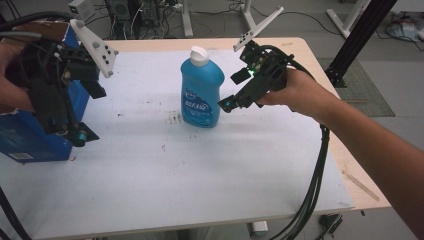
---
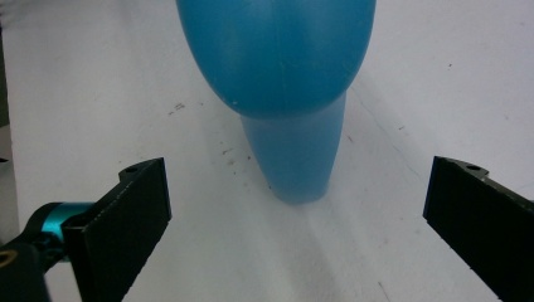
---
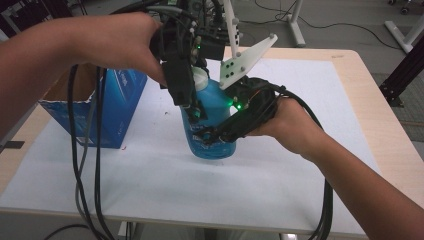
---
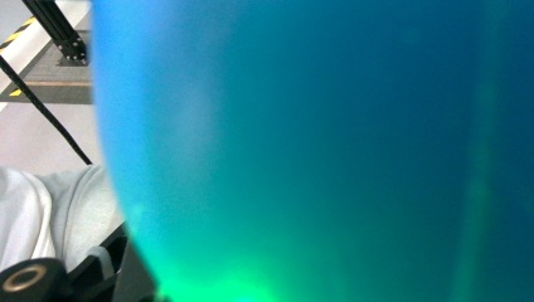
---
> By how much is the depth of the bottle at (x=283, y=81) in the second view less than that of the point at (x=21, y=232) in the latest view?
25.3 cm
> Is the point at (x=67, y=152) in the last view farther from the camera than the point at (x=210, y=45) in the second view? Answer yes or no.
yes
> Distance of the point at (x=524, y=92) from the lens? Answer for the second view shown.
approximately 20.5 cm
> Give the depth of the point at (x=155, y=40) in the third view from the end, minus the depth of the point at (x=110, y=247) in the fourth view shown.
20.4 cm
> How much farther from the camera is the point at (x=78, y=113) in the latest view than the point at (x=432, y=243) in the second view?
117.6 cm
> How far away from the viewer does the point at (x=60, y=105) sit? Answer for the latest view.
approximately 139.5 cm
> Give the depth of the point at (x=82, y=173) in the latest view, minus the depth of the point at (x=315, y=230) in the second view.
23.2 cm
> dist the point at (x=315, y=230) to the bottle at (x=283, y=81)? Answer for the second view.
approximately 15.2 cm
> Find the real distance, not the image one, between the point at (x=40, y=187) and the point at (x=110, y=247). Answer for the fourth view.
approximately 38.2 cm
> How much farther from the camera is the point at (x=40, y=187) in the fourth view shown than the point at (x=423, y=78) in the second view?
14.1 cm
